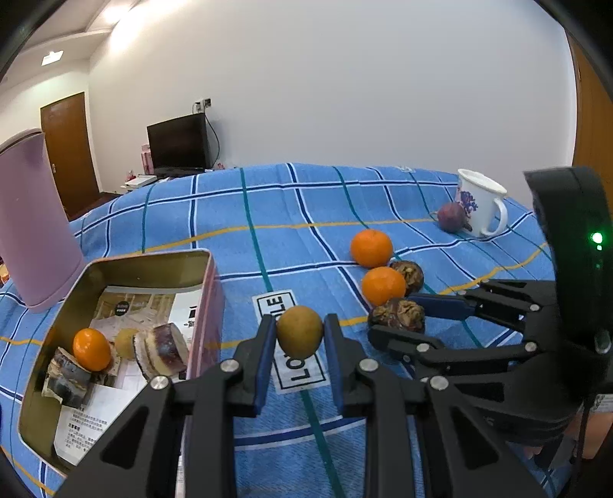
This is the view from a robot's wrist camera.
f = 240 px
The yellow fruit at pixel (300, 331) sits 11.3 centimeters from the camera.
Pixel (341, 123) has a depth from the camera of 112.8 centimeters.
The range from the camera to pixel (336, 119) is 112.3 centimeters.
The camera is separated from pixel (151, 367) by 11.5 centimeters.
